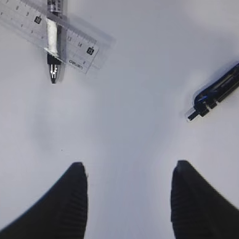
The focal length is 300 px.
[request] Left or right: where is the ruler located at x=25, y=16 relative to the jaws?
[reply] Left.
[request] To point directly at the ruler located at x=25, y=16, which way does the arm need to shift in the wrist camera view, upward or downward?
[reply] Up.
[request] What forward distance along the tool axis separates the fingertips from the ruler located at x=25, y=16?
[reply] 157 mm.
